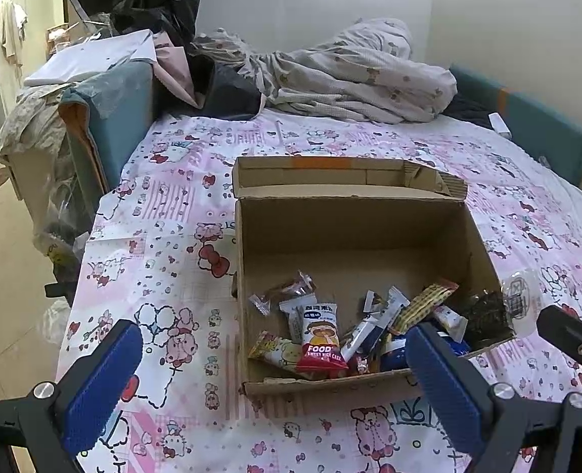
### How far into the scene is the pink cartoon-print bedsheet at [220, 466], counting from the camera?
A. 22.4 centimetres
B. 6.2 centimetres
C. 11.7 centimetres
A.

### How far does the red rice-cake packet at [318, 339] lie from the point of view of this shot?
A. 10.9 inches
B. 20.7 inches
A.

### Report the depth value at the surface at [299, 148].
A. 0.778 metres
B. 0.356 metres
A.

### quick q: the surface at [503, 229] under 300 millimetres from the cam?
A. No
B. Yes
A.

